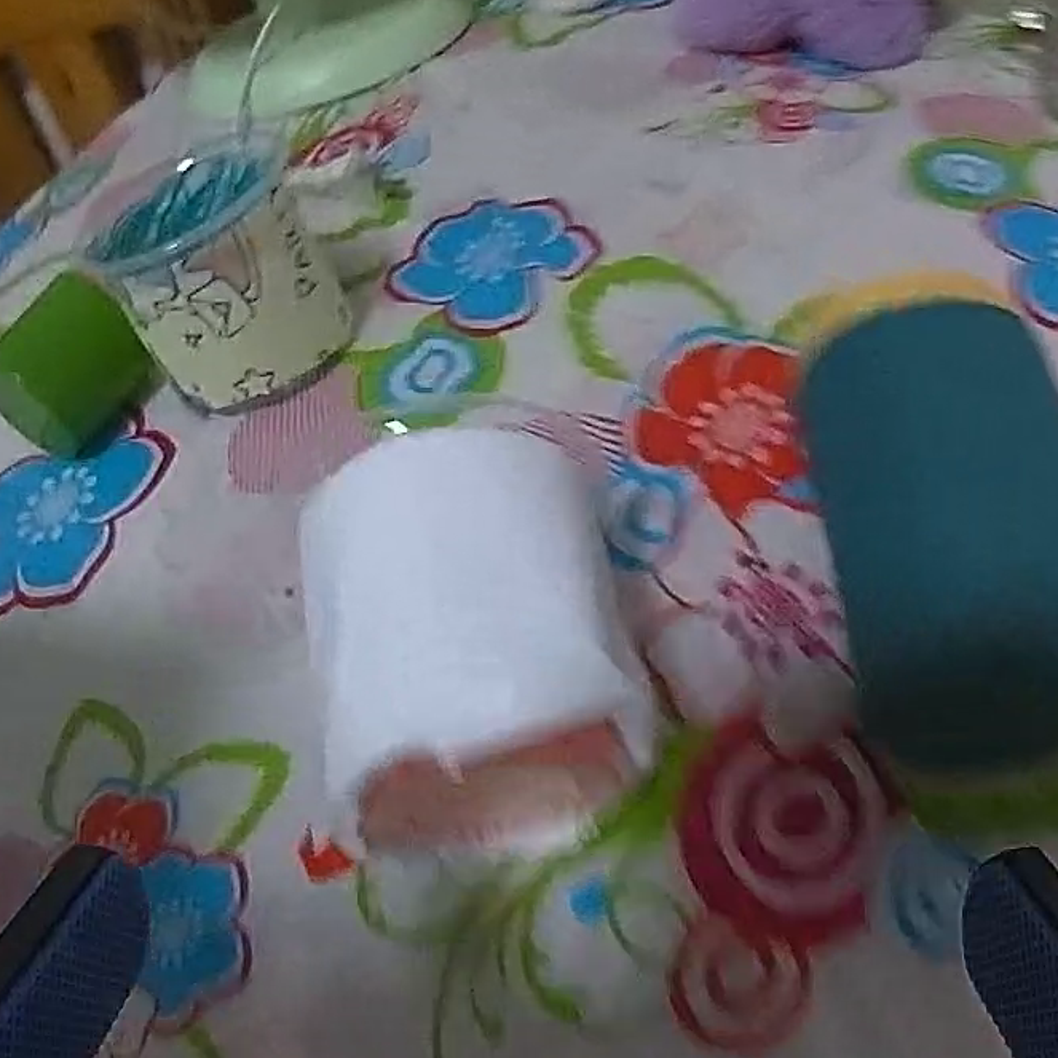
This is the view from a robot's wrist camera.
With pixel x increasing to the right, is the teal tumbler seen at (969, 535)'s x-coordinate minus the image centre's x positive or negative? positive
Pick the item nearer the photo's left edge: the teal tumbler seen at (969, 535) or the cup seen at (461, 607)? the cup
